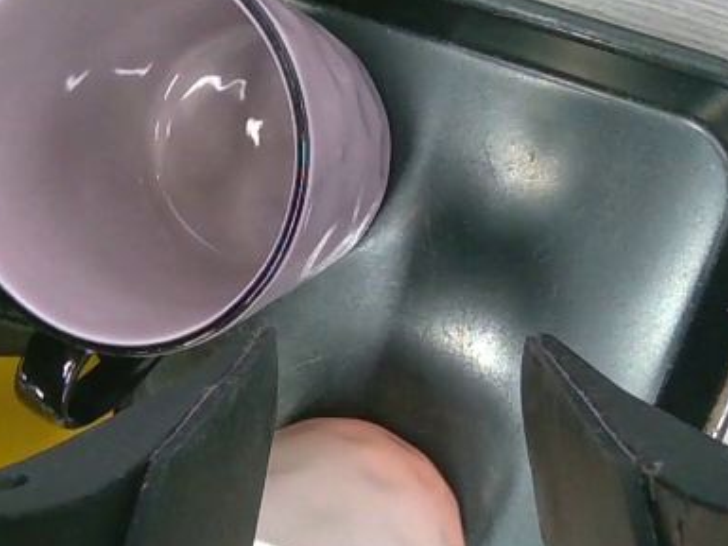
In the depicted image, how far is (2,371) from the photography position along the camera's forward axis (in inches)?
8.35

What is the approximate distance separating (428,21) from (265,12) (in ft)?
0.27

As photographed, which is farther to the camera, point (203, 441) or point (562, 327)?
point (562, 327)

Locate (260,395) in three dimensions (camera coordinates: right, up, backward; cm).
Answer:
(-1.9, -2.2, -13.8)

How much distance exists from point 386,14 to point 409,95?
2.5 cm

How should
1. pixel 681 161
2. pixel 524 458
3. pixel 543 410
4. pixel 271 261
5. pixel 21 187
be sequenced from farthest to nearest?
1. pixel 524 458
2. pixel 681 161
3. pixel 21 187
4. pixel 271 261
5. pixel 543 410

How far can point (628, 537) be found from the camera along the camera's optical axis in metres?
0.08

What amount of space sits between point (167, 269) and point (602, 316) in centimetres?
12.7

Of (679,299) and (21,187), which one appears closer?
(21,187)

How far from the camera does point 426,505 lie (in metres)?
0.21

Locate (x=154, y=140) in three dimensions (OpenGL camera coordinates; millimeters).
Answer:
(-64, 40, -229)

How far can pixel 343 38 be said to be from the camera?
0.23 m

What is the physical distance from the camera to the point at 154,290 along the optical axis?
0.19 meters

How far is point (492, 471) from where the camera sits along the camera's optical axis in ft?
0.78

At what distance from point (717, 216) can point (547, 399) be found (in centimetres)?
11.3

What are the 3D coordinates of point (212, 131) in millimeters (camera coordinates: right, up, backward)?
(-47, 44, -233)

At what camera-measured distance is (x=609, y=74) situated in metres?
0.20

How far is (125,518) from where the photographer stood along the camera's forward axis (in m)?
0.07

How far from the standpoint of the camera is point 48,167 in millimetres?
192

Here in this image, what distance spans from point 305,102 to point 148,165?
0.331 ft

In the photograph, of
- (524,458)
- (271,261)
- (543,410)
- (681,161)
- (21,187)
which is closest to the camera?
(543,410)

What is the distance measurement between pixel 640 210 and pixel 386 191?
7.6 centimetres

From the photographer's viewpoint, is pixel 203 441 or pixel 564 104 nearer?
pixel 203 441
